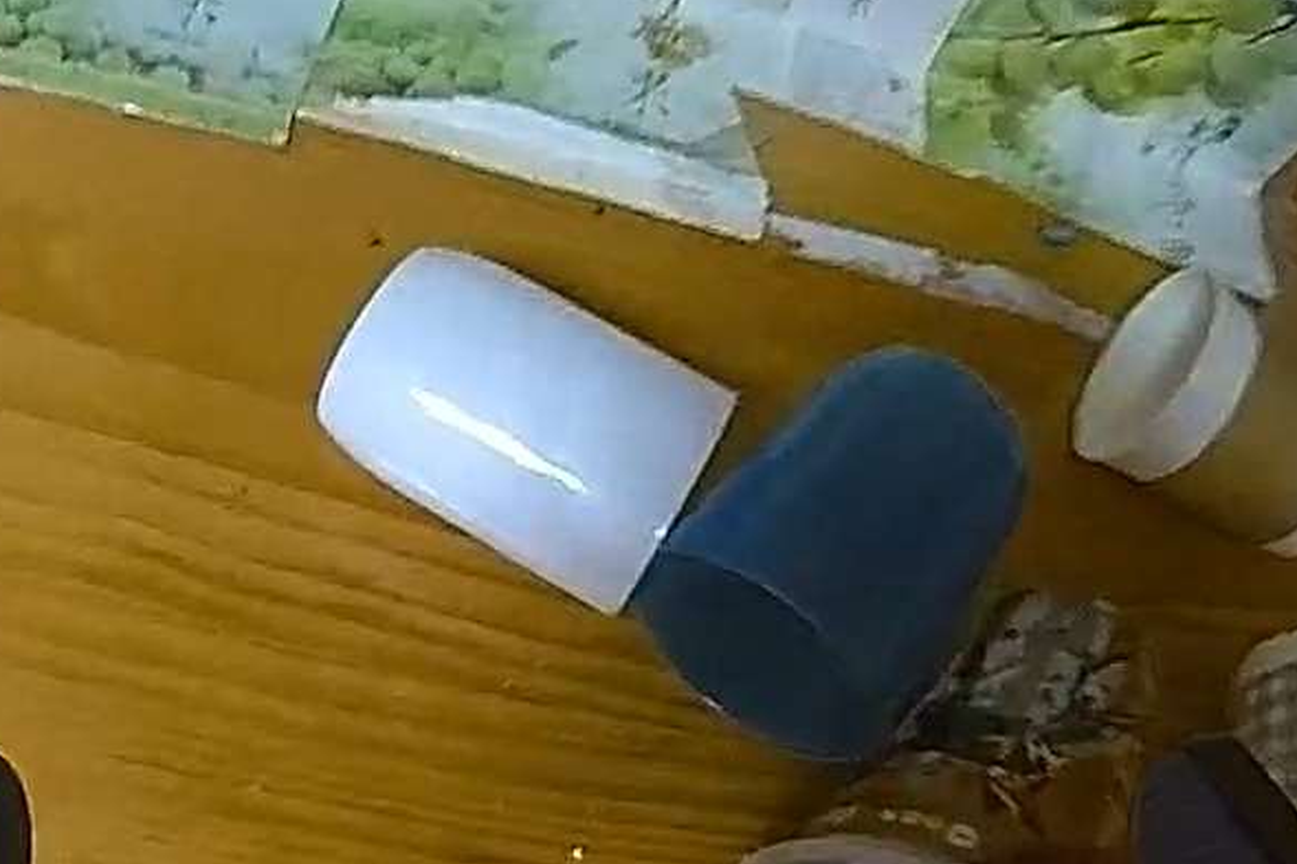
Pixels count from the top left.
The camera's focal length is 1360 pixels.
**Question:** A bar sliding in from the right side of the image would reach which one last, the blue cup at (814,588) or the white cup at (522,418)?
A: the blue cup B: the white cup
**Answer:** B

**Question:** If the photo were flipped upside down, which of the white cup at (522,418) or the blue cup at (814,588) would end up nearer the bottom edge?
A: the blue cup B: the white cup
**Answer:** B

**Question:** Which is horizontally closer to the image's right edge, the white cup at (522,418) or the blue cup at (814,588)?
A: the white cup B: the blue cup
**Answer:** B

